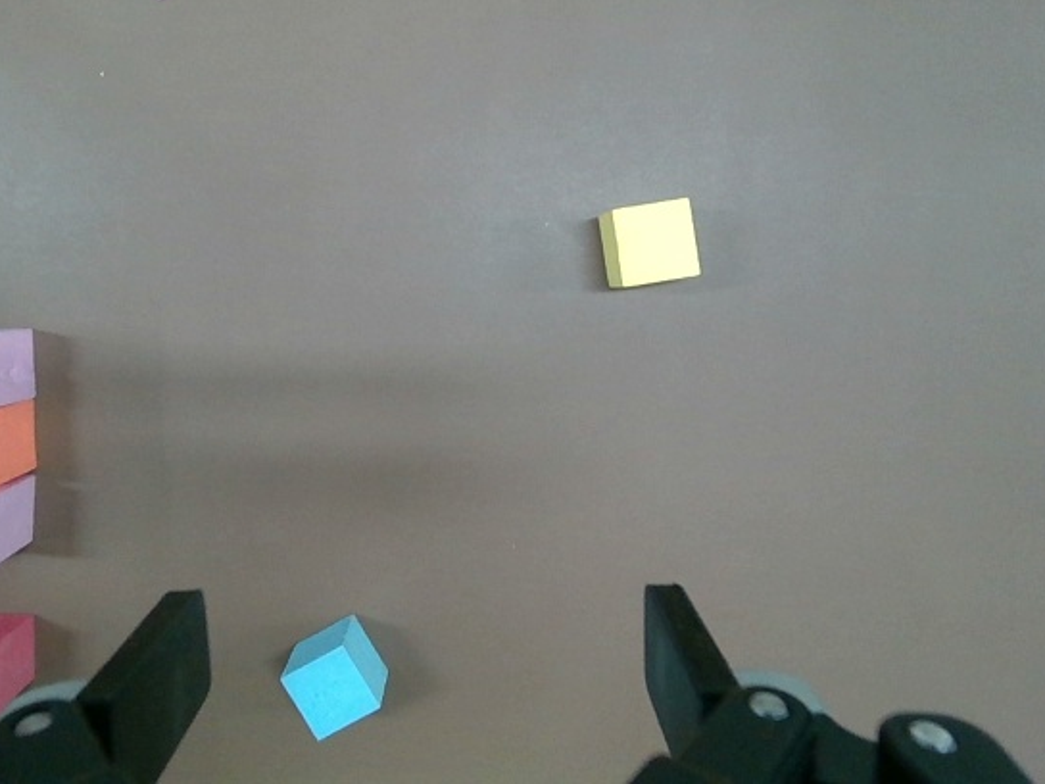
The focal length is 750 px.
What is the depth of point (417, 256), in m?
0.62
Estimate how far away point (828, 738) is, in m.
0.10
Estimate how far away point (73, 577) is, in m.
0.65
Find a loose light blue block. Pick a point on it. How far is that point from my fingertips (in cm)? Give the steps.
Where the fingertips would meet: at (428, 596), depth ≈ 16.4 cm
Loose light blue block: at (333, 675), depth ≈ 58.8 cm
Forward = object depth - fingertip depth = 58.8 - 16.4 = 42.4 cm
Right of the fingertips ≈ -10.4 cm
Down from the fingertips ≈ 21.8 cm
Total distance = √(forward² + right² + down²) = √(42.4² + (-10.4)² + 21.8²) = 48.8 cm
